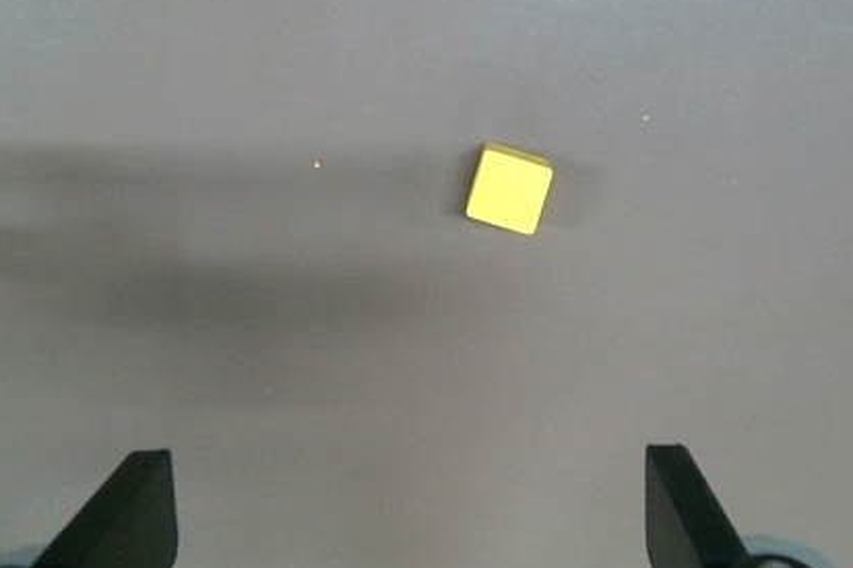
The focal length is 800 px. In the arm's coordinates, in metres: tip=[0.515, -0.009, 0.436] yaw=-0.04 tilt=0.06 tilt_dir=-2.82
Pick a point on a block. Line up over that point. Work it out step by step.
Block: at (511, 182)
Spot straight below the gripper: (476, 176)
Error right in the picture ≈ 0.023 m
Error up in the picture ≈ -0.004 m
Picture right, in the arm's axes = (cos(yaw), sin(yaw)) = (cos(-0.04), sin(-0.04)) = (0.999, -0.040)
Picture up, in the arm's axes = (-sin(yaw), cos(yaw)) = (0.040, 0.999)
Move = error right × picture right + error up × picture up = 0.023 × (0.999, -0.040) + (-0.004) × (0.040, 0.999) = (0.023, -0.005) m
New position = tip + move = (0.515, -0.009) + (0.023, -0.005) = (0.538, -0.014) m
Distance to move = √(0.023² + (-0.005)²) = 0.024 m
Lined up already (within 0.02 m)? 0.024 ≥ 0.02, so no
